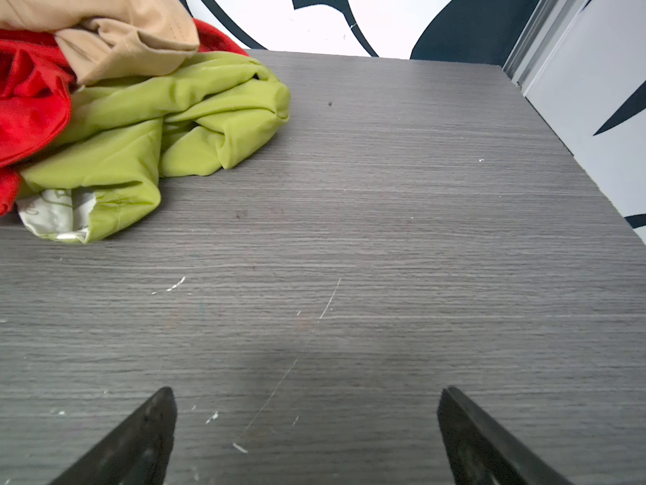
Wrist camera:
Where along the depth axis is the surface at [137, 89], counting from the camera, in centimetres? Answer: Looks like 17.4 cm.
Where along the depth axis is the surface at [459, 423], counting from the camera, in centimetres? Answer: Looks like 8.2 cm.
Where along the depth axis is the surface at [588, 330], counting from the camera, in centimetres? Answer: Looks like 16.4 cm.
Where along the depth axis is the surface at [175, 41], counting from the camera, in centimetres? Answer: Looks like 17.6 cm.
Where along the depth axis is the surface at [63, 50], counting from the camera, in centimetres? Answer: Looks like 17.1 cm.
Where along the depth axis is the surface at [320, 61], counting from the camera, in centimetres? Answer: Looks like 34.9 cm.
